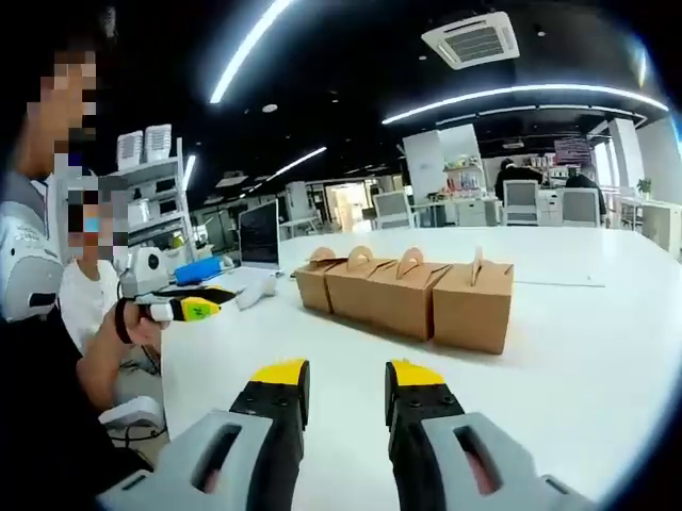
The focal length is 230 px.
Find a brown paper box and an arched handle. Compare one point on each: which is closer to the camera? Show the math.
Brown paper box: pixel (348, 287), depth ≈ 36.5 cm
Arched handle: pixel (412, 258), depth ≈ 32.6 cm
Comparison: 32.6 < 36.5
Closer to the camera: arched handle
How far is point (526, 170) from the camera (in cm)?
179.0
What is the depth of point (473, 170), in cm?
320.2
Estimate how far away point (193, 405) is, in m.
0.199
